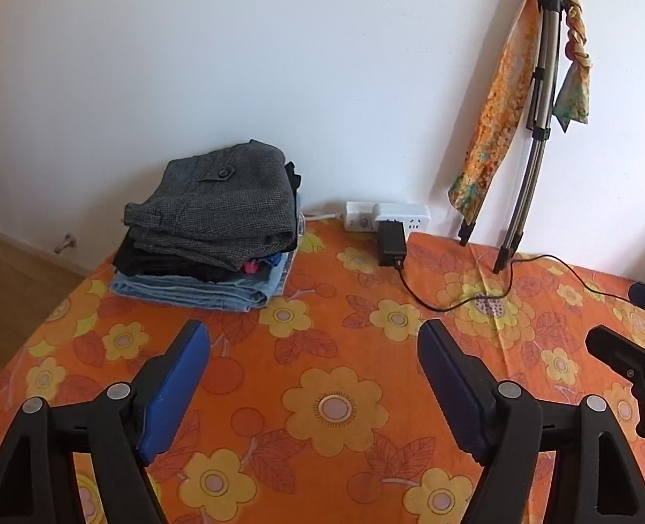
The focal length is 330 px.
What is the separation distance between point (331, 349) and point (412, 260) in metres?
0.232

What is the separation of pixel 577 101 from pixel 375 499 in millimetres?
577

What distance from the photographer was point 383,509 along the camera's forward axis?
8.45 inches

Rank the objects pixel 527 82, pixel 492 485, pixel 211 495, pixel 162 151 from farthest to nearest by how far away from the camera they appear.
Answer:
pixel 162 151 → pixel 527 82 → pixel 211 495 → pixel 492 485

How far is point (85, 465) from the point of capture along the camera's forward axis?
0.646 ft

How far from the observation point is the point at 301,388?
1.028 ft

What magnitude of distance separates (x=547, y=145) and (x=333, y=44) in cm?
41.7

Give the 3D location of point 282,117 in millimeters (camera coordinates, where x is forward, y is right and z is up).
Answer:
(508, -67, 242)

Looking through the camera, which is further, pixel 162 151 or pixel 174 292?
pixel 162 151

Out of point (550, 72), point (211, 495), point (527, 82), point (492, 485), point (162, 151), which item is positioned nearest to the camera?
point (492, 485)

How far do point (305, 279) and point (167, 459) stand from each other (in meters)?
0.294

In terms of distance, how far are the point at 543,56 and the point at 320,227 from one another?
48.0cm

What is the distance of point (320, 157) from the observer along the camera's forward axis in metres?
0.542

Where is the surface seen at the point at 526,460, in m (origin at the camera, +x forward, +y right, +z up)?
(0.051, 0.044, -0.044)

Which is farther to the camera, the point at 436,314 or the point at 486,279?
the point at 486,279

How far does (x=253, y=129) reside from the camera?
52.5 cm

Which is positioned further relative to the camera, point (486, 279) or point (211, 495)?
point (486, 279)

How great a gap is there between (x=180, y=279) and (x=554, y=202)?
66.6 centimetres

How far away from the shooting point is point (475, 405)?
0.072 m

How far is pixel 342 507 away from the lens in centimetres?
21.6

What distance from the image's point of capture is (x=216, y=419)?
0.272 meters

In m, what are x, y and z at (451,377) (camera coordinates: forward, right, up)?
(0.088, 0.038, -0.035)

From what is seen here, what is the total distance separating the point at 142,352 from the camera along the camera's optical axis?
319 mm
